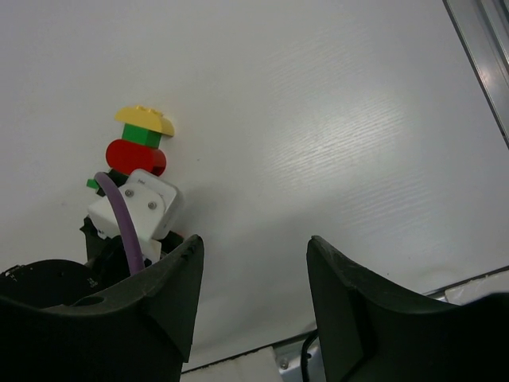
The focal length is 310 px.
[request] Would panning the wrist camera slightly left bring the green lego seen at (140, 135) nearer the image centre?
[reply] yes
[request] Where, left or right, would the yellow lego seen at (138, 115) be in a top-bottom flipped copy of the picture?
[reply] left
